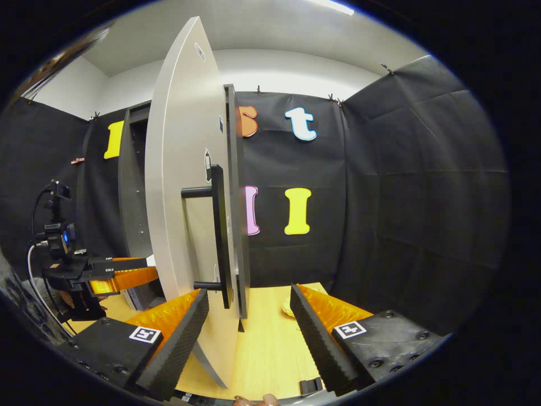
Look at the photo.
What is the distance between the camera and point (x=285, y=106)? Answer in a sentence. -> Point (x=285, y=106) appears at a camera distance of 1095 mm.
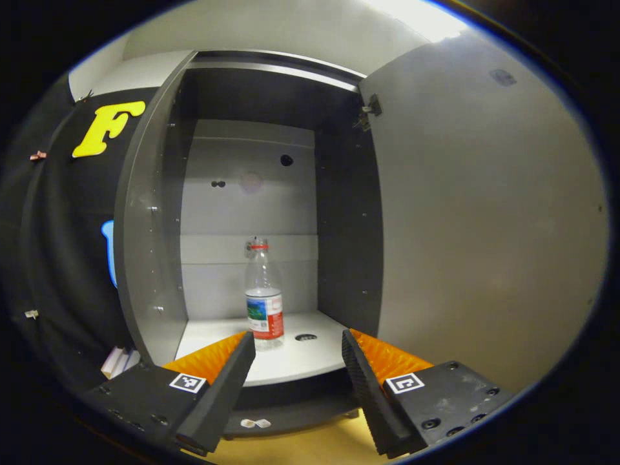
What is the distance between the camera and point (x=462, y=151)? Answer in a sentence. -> Point (x=462, y=151) appears at a camera distance of 178 mm.
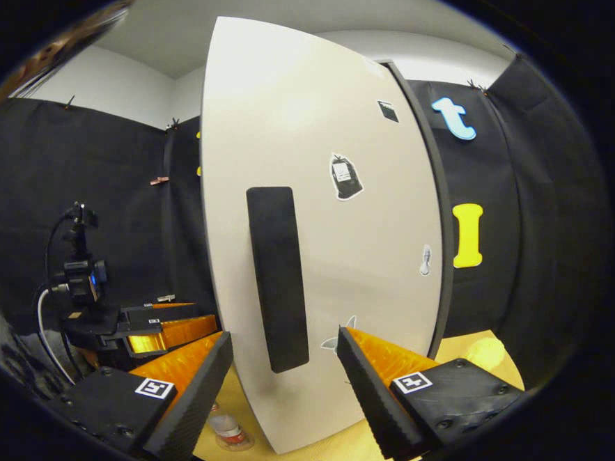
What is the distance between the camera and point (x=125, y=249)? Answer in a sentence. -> Point (x=125, y=249) appears at a camera distance of 823 mm.
